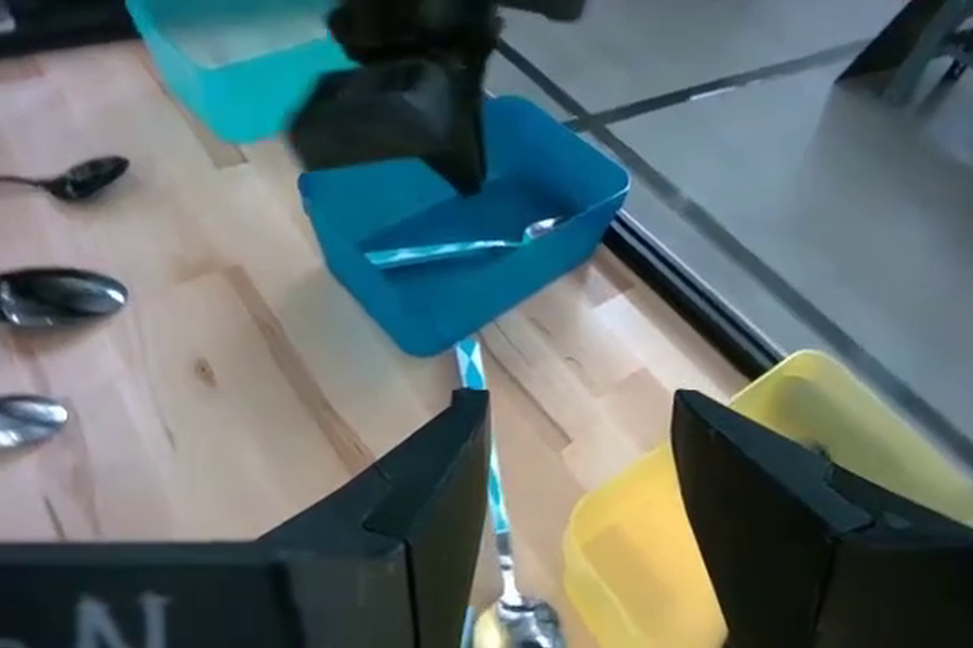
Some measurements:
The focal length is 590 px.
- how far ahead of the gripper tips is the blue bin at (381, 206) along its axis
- 308 mm
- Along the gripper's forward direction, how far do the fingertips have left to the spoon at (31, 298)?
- 211 mm
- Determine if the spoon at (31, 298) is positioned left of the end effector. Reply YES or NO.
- YES
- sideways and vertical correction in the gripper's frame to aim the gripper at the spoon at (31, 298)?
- left 296 mm; down 48 mm
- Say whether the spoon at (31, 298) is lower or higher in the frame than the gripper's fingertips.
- higher
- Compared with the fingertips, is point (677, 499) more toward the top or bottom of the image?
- bottom
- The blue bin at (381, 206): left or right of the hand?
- left
